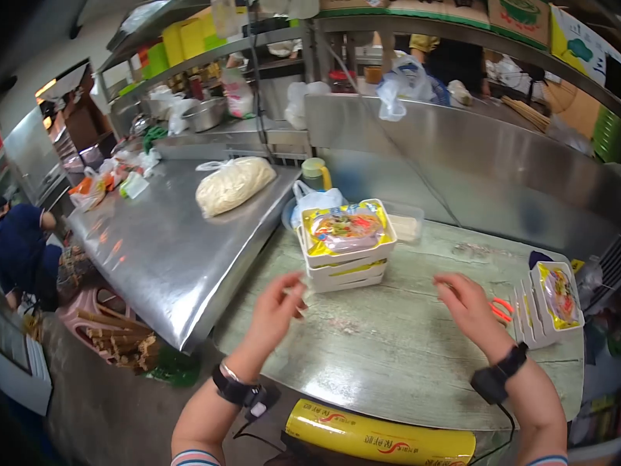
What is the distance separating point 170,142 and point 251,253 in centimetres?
90.8

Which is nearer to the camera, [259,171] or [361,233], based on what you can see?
[361,233]

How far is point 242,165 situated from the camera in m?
0.628

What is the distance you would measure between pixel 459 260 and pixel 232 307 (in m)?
0.592

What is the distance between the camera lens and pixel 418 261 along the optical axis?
56.6cm

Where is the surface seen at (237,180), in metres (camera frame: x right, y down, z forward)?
(-0.196, -0.138, 0.606)

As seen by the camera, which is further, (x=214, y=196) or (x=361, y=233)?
(x=214, y=196)

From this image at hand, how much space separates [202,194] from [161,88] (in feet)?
4.063

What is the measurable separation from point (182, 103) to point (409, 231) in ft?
3.109

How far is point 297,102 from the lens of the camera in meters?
0.526

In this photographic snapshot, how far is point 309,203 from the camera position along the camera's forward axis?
0.582 m

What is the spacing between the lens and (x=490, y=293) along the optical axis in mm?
459

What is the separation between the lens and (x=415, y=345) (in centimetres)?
42.7

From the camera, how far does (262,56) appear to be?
42.84 inches

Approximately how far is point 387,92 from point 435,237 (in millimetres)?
405

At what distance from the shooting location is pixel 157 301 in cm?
44.2

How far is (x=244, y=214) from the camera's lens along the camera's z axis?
24.95 inches

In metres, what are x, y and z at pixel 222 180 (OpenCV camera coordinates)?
(-0.242, -0.143, 0.612)

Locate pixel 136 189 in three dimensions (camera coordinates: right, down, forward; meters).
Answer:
(-0.757, -0.186, 0.823)

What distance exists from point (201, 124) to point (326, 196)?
59.3 cm
